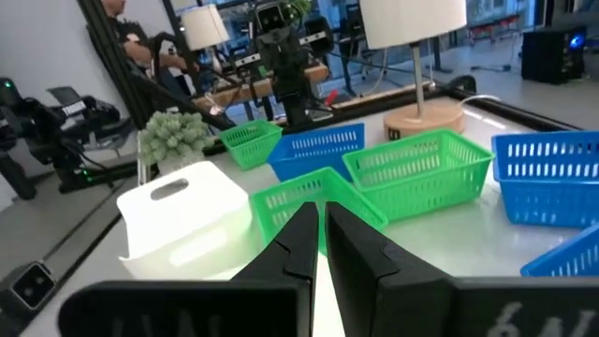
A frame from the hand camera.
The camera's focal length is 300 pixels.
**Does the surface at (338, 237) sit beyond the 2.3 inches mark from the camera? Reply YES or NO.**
YES

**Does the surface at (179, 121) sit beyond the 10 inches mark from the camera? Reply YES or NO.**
YES

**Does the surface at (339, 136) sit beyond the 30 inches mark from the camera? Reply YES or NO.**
NO

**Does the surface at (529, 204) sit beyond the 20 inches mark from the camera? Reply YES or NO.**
NO

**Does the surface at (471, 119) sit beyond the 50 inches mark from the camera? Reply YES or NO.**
NO

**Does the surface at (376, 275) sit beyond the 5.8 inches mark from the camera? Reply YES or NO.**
NO

